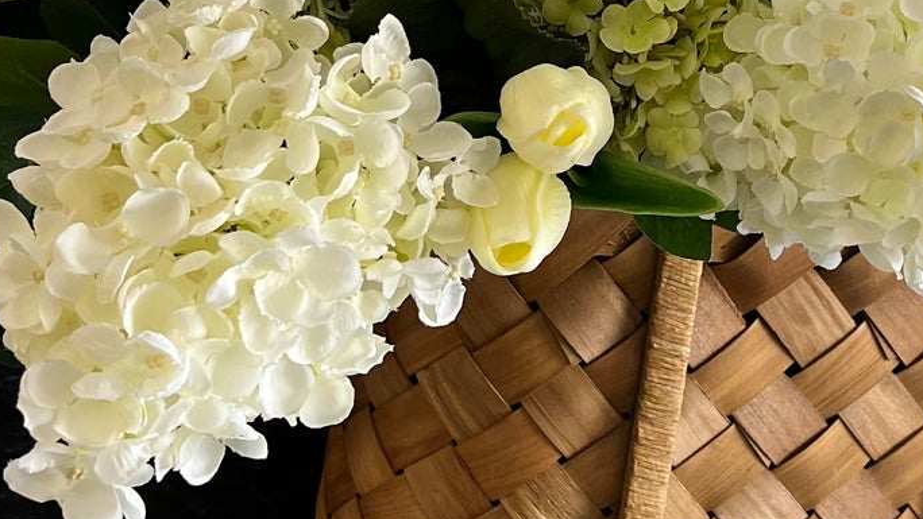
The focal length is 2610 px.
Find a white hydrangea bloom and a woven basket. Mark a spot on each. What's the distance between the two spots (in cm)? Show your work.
White hydrangea bloom: at (216, 236), depth ≈ 83.1 cm
Woven basket: at (707, 485), depth ≈ 98.8 cm
Offset in the image plane ≈ 19.5 cm
Depth offset = 98.8 − 83.1 = 15.7 cm
Total distance = √(offset in the image plane² + depth offset²) = √(19.5² + 15.7²) = 25.0 cm
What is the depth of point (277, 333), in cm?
82.9
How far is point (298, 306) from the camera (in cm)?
82.9
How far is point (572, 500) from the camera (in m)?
0.976
